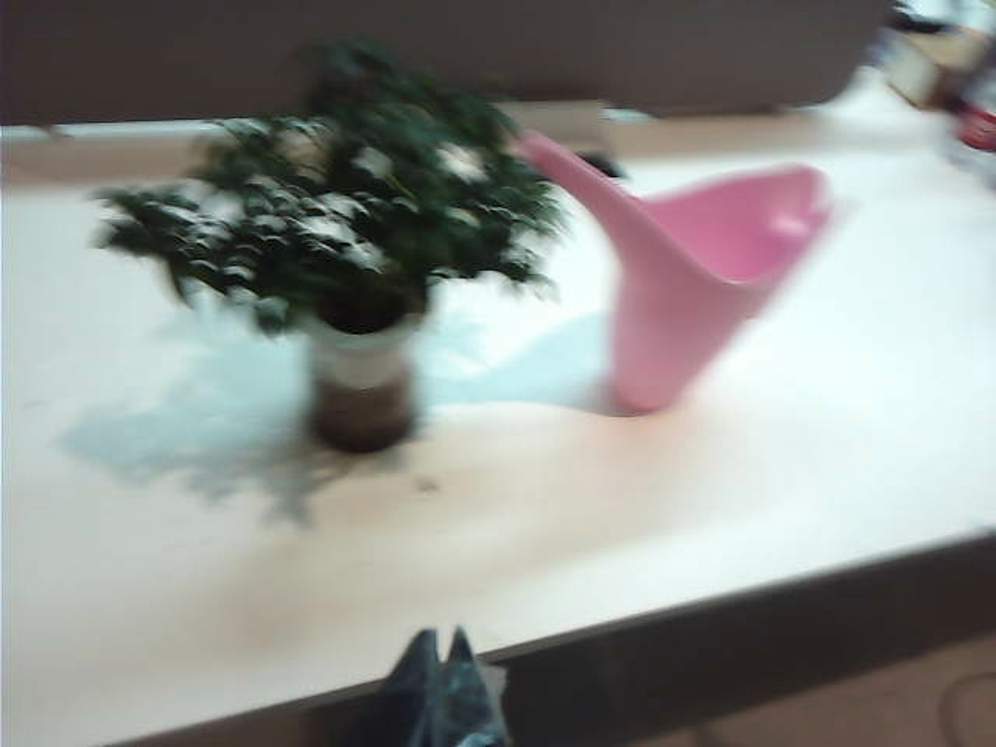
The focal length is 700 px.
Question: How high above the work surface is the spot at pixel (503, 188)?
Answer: The spot at pixel (503, 188) is 280 millimetres above the work surface.

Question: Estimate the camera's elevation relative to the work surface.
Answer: The camera is 513 millimetres above the work surface.

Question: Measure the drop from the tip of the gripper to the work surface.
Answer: The tool tip's height over the work surface is 416 millimetres.

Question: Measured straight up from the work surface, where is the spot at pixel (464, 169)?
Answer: Relative to the work surface, the height of the spot at pixel (464, 169) is 282 millimetres.

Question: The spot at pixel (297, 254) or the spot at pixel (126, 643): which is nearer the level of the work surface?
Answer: The one that's lower is the spot at pixel (126, 643).

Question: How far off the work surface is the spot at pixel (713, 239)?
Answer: Relative to the work surface, the height of the spot at pixel (713, 239) is 173 millimetres.

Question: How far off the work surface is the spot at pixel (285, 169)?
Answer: Measured up from the work surface, the spot at pixel (285, 169) is at 264 millimetres.

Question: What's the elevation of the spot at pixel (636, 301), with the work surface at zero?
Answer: Relative to the work surface, the height of the spot at pixel (636, 301) is 147 millimetres.

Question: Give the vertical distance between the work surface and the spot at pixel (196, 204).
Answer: Measured up from the work surface, the spot at pixel (196, 204) is at 255 millimetres.

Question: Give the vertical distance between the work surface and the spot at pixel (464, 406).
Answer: Relative to the work surface, the height of the spot at pixel (464, 406) is 0 millimetres.

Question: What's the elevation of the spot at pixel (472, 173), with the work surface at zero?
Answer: Measured up from the work surface, the spot at pixel (472, 173) is at 281 millimetres.

